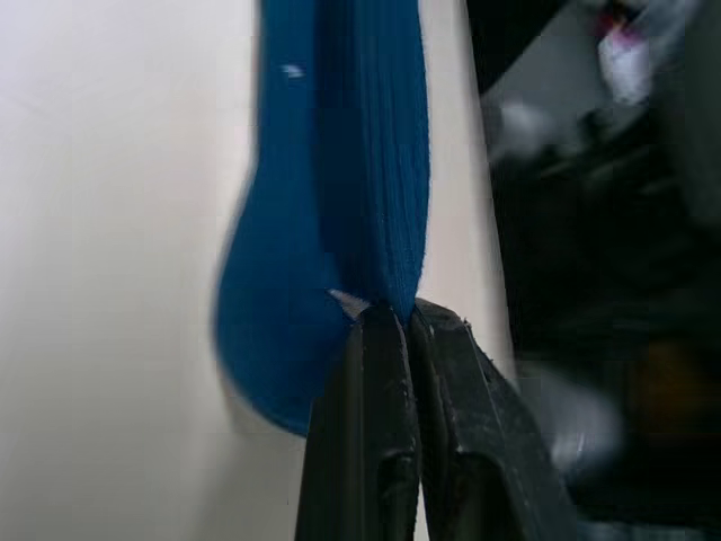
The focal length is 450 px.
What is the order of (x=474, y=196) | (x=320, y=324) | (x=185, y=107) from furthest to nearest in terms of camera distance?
(x=474, y=196), (x=185, y=107), (x=320, y=324)

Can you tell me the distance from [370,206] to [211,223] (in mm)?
62

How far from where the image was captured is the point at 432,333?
74 mm

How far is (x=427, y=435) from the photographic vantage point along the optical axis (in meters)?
0.066

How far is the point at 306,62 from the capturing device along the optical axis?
152 mm

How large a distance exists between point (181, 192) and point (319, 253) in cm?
4.9

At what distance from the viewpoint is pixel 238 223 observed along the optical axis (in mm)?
135

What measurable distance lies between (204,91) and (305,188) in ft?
0.191

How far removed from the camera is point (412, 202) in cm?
9.2

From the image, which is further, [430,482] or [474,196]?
[474,196]

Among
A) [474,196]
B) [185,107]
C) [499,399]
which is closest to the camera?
[499,399]

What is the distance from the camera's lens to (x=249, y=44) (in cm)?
16.8

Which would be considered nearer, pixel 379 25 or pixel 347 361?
pixel 347 361

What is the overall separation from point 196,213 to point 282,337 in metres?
0.049

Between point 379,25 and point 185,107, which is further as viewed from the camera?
point 185,107

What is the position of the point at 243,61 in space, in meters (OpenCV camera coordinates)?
(-0.043, -0.078, 0.164)

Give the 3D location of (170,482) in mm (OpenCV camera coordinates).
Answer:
(-45, 51, 106)

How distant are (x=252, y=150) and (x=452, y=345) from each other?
0.107m

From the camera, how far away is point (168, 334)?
0.386 ft

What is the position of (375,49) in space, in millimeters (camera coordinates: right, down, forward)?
(4, -52, 104)

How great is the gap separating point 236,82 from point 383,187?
0.096 m

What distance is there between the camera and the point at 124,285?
0.392 ft

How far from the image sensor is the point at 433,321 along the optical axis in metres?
0.077
